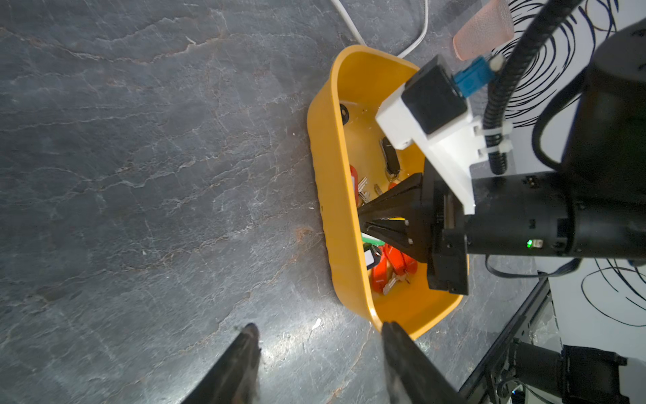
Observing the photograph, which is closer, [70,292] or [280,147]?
[70,292]

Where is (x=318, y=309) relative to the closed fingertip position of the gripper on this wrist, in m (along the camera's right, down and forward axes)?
(-0.002, 0.045, 0.124)

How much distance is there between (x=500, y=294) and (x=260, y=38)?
0.569 metres

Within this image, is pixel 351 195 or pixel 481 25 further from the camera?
pixel 481 25

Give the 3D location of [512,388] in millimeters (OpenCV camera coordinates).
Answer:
(336, 301, 393)

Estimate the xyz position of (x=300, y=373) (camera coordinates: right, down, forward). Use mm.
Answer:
(-18, 142, 202)

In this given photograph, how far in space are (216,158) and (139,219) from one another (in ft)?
0.218

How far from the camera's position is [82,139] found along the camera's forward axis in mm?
143

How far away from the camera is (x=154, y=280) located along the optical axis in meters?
0.155

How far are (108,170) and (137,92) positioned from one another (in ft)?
0.184

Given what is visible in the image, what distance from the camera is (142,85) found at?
0.163 meters

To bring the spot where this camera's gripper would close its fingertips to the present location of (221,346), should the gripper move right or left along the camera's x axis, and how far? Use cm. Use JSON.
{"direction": "left", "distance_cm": 7.6}

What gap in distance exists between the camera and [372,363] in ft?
0.811

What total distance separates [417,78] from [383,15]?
0.277 metres

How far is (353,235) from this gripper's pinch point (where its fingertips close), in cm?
8.9

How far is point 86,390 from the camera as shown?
0.132 metres

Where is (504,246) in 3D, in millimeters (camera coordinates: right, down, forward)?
(128, 28, 157)

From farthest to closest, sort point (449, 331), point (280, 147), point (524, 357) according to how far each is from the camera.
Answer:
point (524, 357)
point (449, 331)
point (280, 147)

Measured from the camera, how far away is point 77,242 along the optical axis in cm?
13.7

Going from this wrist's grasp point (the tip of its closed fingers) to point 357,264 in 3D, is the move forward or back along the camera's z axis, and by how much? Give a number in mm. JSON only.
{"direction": "forward", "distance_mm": 80}

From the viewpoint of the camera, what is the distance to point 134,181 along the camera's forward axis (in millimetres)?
155

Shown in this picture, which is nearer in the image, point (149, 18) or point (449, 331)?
point (149, 18)

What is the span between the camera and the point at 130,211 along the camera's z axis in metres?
0.152

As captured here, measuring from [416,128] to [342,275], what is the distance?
0.128m

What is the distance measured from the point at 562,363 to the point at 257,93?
0.574 metres

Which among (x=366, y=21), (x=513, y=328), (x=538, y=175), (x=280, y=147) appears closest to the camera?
(x=538, y=175)

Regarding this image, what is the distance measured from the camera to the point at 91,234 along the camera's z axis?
5.53 inches
